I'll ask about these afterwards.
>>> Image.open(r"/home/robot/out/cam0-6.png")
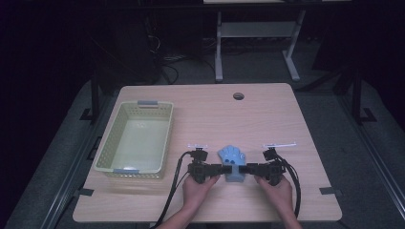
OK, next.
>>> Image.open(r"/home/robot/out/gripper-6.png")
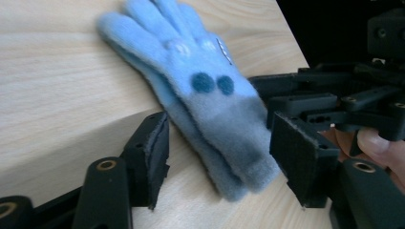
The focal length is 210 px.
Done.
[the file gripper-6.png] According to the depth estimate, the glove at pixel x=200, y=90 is 10.9 cm from the camera.
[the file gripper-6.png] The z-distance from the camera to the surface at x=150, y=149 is 6.6 cm.
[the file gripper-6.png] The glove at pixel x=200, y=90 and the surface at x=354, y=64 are 15.6 cm apart.
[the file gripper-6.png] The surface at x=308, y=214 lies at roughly 18.9 cm from the camera.
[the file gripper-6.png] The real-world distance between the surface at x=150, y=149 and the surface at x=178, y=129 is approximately 5.3 cm.
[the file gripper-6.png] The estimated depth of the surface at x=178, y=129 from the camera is 11.9 cm.
